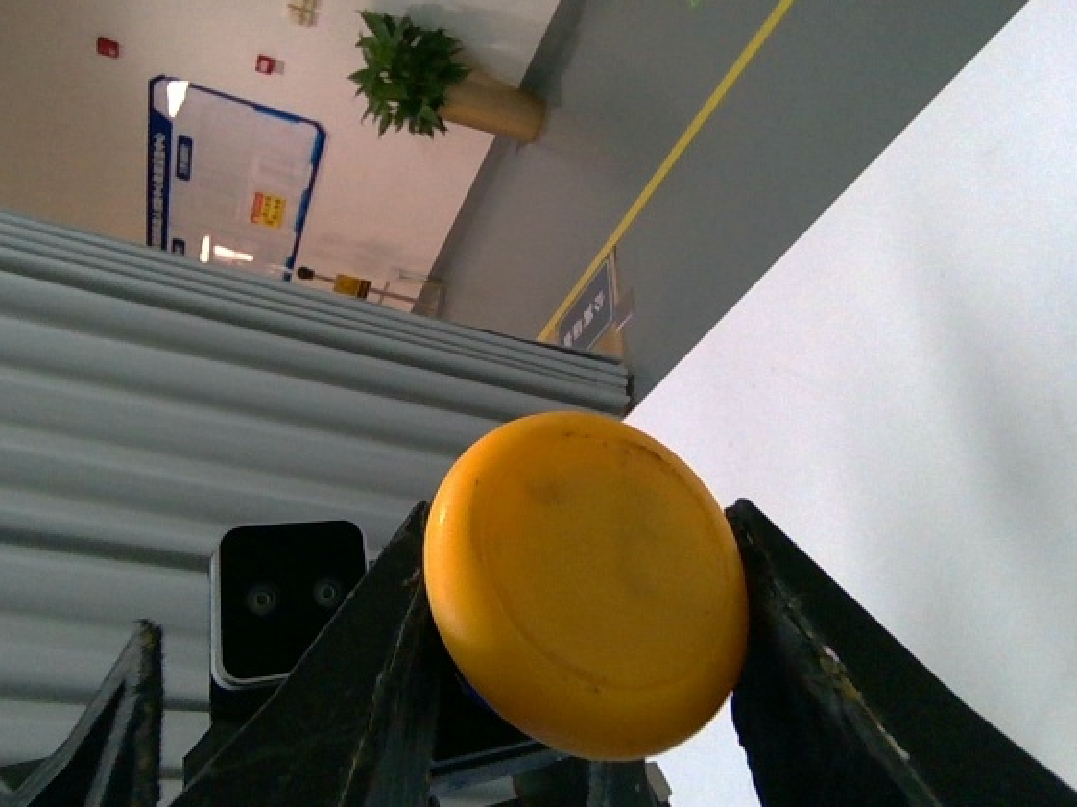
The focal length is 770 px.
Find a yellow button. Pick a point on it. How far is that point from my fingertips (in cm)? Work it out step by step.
Where the fingertips would meet: at (562, 526), depth ~ 10.0 cm
Yellow button: at (584, 575), depth ~ 7.6 cm
Forward = object depth - fingertip depth = 7.6 - 10.0 = -2.4 cm
Right of the fingertips ~ 0.0 cm
Down from the fingertips ~ -0.1 cm
Straight-line distance = sqrt(forward**2 + right**2 + down**2) = sqrt((-2.4)**2 + 0.0**2 + (-0.1)**2) = 2.4 cm
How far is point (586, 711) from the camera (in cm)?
7.0
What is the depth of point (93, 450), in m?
1.665
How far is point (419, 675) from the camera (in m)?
0.078
